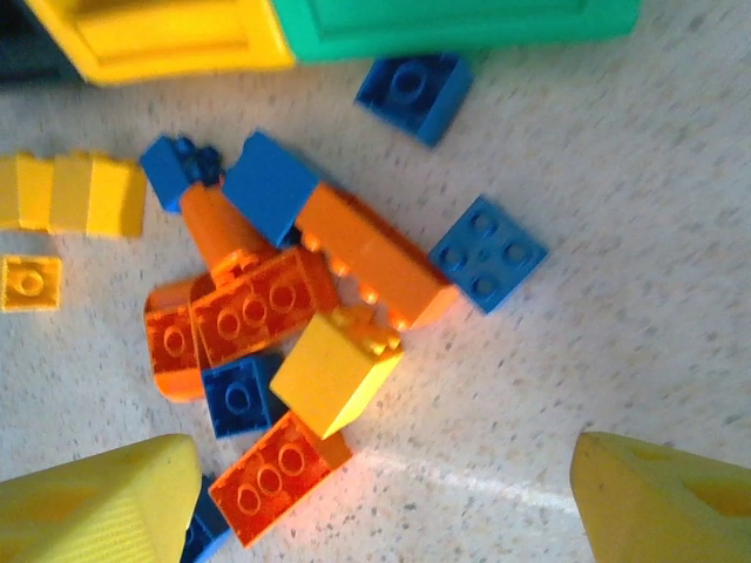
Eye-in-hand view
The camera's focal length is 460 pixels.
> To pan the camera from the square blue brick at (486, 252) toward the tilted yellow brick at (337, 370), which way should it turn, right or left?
left
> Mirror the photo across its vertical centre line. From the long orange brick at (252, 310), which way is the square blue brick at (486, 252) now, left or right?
left
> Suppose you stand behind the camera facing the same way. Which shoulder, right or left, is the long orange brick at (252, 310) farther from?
right
